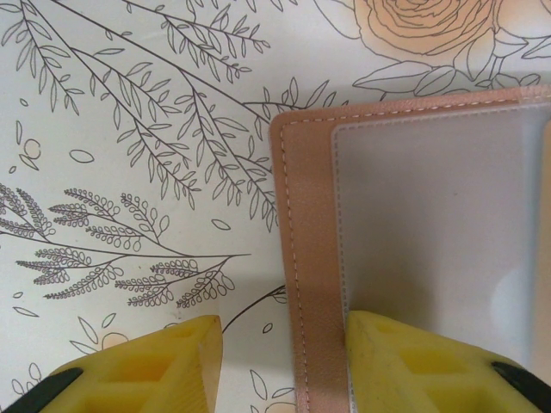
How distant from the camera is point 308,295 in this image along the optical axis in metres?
0.096

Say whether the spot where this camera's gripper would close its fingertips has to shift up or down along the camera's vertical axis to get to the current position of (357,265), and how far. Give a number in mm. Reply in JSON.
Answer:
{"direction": "up", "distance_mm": 18}

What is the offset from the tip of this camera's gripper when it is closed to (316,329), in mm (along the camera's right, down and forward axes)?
(9, 1, 4)

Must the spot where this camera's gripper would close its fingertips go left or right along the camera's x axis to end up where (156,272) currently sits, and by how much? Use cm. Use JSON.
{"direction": "left", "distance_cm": 3.9}

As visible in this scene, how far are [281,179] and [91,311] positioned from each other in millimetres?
75

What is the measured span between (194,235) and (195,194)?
0.012 metres

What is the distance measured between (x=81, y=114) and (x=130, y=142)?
0.017m

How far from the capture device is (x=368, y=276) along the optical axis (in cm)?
9.3

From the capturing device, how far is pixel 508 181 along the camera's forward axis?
8.6cm

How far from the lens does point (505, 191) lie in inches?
3.40

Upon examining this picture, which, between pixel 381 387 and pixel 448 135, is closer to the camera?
pixel 381 387

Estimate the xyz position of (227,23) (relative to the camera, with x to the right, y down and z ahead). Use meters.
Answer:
(-0.014, -0.049, 0.090)

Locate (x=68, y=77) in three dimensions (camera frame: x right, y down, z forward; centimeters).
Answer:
(-6.2, -3.8, 9.8)

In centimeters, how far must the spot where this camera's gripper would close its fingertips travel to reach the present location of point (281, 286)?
1.2

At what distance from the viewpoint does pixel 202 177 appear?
3.79 inches

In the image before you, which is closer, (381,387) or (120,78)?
(381,387)

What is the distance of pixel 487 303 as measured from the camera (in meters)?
0.091

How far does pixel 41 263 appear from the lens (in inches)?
4.22

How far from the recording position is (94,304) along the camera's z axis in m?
0.107

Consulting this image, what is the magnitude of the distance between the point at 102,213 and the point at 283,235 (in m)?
0.056

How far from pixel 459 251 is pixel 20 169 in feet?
0.434

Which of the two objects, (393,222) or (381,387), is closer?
(381,387)

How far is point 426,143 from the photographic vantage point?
3.39 inches

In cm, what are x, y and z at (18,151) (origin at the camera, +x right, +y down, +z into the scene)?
(-8.1, -1.7, 10.3)

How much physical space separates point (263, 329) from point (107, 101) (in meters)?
0.081
